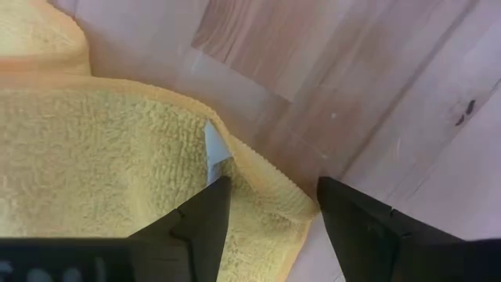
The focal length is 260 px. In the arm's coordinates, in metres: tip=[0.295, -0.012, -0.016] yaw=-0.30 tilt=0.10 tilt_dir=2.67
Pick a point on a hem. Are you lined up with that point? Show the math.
Hem: at (293, 195)
Going straight down, the gripper lands at: (275, 185)
Gap right in the image ~ 0.007 m
Gap up in the image ~ 0.001 m
Image right, in the arm's axes = (cos(yaw), sin(yaw)) = (cos(-0.30), sin(-0.30)) = (0.955, -0.296)
Image up, in the arm's axes = (-sin(yaw), cos(yaw)) = (0.296, 0.955)
Move = gap right * image right + gap up * image up = 0.007 * (0.955, -0.296) + 0.001 * (0.296, 0.955) = (0.007, -0.001) m
New position = tip + move = (0.295, -0.012) + (0.007, -0.001) = (0.302, -0.013) m
Length of the move = sqrt(0.007**2 + (-0.001)**2) = 0.007 m
Lined up (within 0.02 m)? 0.007 < 0.02, so yes
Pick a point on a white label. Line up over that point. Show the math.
White label: at (214, 149)
Going straight down, the gripper lands at: (275, 185)
Gap right in the image ~ -0.024 m
Gap up in the image ~ 0.020 m
Image right, in the arm's axes = (cos(yaw), sin(yaw)) = (cos(-0.30), sin(-0.30)) = (0.955, -0.296)
Image up, in the arm's axes = (-sin(yaw), cos(yaw)) = (0.296, 0.955)
Move = gap right * image right + gap up * image up = -0.024 * (0.955, -0.296) + 0.020 * (0.296, 0.955) = (-0.017, 0.026) m
New position = tip + move = (0.295, -0.012) + (-0.017, 0.026) = (0.278, 0.014) m
Length of the move = sqrt((-0.017)**2 + 0.026**2) = 0.031 m
Already lined up (within 0.02 m)? 0.031 >= 0.02, so no
